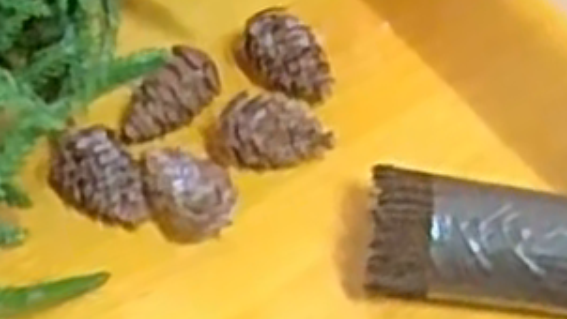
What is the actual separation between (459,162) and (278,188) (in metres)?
0.059

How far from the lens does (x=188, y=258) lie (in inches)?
15.74

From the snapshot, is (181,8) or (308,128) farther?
(181,8)

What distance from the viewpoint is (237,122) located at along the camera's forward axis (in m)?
0.401

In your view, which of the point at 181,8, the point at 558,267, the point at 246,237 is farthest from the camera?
the point at 181,8

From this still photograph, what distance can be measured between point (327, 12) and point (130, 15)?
6.9 centimetres

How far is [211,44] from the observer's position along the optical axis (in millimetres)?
436

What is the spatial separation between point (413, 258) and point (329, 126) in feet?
0.211

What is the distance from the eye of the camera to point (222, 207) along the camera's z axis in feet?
1.270

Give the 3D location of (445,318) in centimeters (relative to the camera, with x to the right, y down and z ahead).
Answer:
(4.9, 4.8, 38.1)

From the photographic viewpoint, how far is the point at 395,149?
406 millimetres

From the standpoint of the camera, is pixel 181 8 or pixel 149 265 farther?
pixel 181 8

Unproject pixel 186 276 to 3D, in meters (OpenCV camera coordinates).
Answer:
(-0.030, 0.037, 0.397)

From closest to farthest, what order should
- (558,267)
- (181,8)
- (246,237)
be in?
1. (558,267)
2. (246,237)
3. (181,8)

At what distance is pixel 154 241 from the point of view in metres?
0.402

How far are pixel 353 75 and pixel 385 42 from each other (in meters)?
0.020

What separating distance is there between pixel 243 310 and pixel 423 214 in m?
0.066

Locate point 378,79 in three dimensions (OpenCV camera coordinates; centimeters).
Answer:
(3.2, -2.7, 42.2)

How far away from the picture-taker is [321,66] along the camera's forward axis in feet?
1.371

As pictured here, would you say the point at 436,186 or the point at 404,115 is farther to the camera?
the point at 404,115

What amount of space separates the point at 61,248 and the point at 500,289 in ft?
0.452

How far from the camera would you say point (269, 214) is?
404 mm

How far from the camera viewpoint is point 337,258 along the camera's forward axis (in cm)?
39.3
